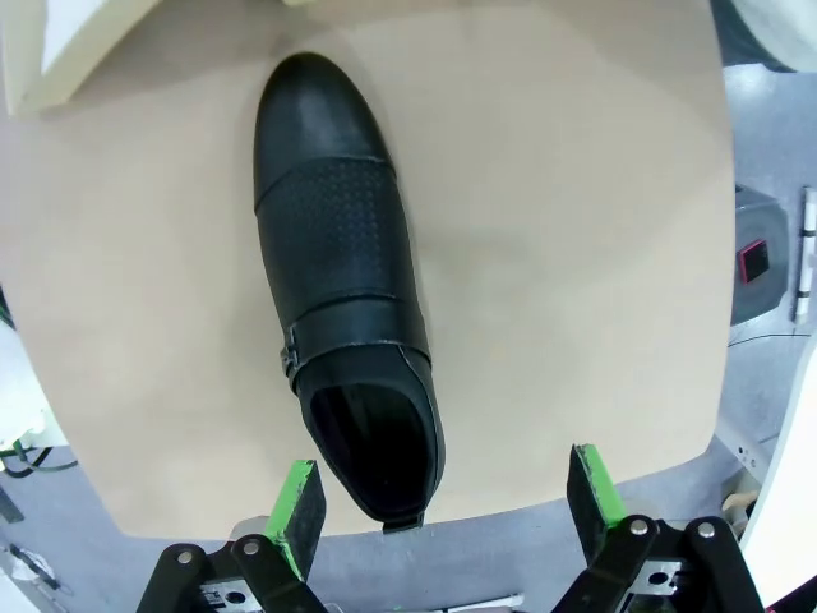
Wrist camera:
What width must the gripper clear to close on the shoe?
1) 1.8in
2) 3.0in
2) 3.0in
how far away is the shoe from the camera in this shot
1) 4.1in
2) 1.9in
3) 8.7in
3) 8.7in
